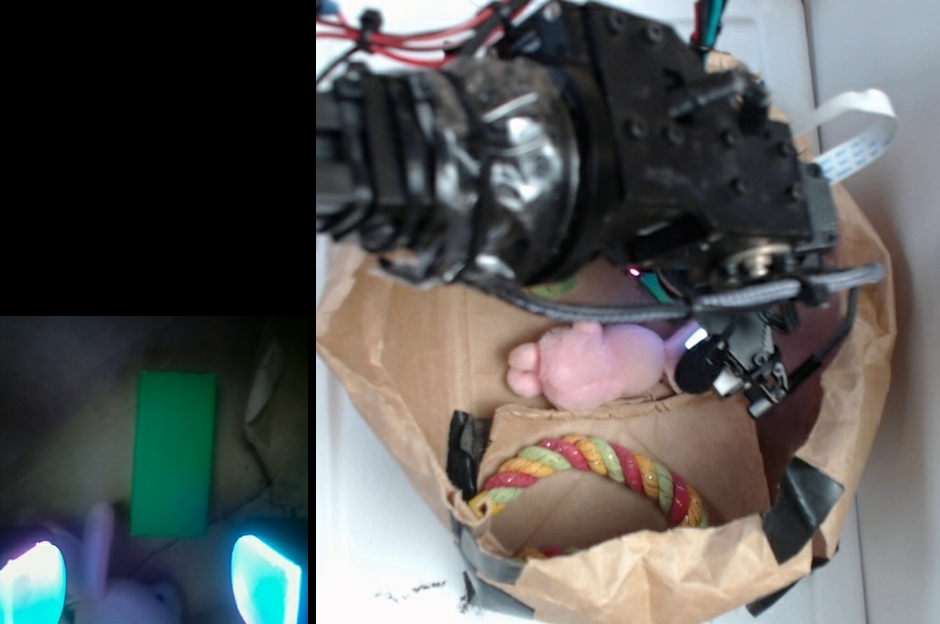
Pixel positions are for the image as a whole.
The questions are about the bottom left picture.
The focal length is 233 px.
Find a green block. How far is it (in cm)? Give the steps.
Location: (173, 454)
Edge pixels: (169, 538), (178, 372)
Apparent span = √((178 − 169)² + (538 − 372)²) = 166 px
Physical span ≈ 5.5 cm
Distance from the camera = focal length × physical span ÷ apparent span = 233 × 5.5 ÷ 166 = 7.7 cm
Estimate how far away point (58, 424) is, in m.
0.09
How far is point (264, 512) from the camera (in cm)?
8.6
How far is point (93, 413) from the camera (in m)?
0.09
